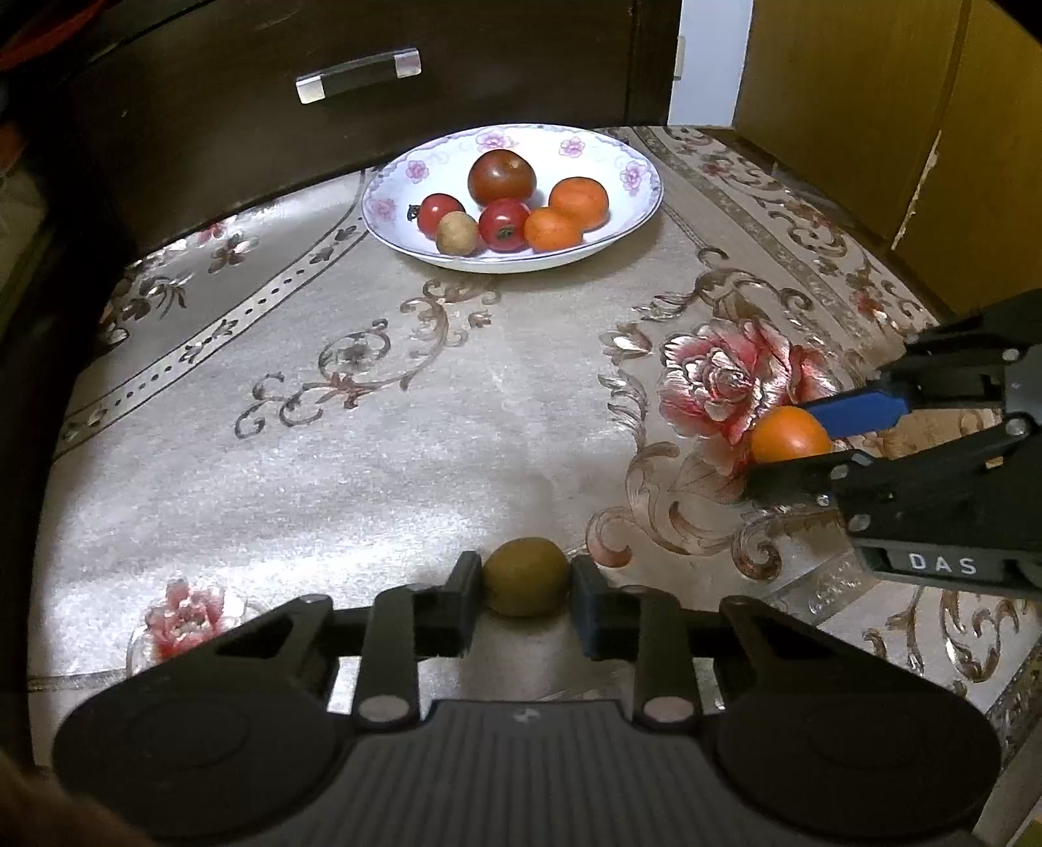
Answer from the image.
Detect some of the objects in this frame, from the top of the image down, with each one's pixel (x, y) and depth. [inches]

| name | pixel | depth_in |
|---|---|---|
| dark red tomato | [497, 174] | 9.9 |
| white floral plate | [632, 184] | 10.7 |
| small red tomato | [428, 214] | 9.9 |
| small red tomato | [501, 224] | 9.5 |
| small beige potato | [457, 232] | 9.4 |
| small beige potato | [524, 576] | 5.5 |

